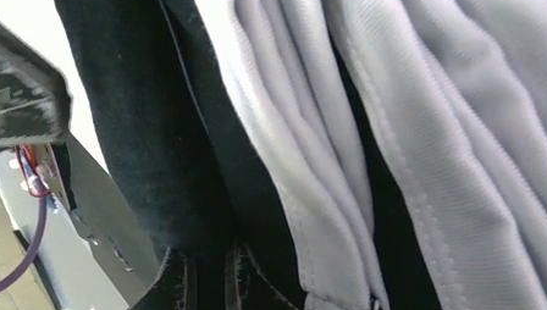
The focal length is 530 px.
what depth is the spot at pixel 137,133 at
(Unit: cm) 12.1 centimetres
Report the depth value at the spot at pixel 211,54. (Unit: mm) 116 millimetres
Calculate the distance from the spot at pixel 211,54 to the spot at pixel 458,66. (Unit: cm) 5.3 centimetres
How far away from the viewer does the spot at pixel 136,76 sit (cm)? 11.9 centimetres
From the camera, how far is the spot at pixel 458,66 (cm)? 8.5 centimetres
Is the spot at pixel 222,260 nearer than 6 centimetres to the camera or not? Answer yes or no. No
